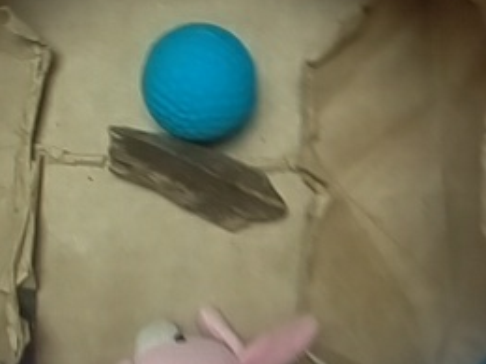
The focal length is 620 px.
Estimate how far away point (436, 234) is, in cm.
23.2
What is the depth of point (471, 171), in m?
0.224
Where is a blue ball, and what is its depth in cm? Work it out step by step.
Position in the image: (201, 81)
Opposite edges: (200, 23), (200, 142)
Apparent span = 142 - 23 = 119 px
True span: about 4.0 cm
Depth = focal length * true span / apparent span = 620 * 4.0 / 119 = 20.8 cm
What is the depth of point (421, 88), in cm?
23.0
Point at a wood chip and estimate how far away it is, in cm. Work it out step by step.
Position in the image: (197, 178)
Opposite edges: (108, 143), (282, 216)
Apparent span = sqrt((282 - 108)^2 + (216 - 143)^2) = 189 px
True span: about 6.9 cm
Depth = focal length * true span / apparent span = 620 * 6.9 / 189 = 22.6 cm
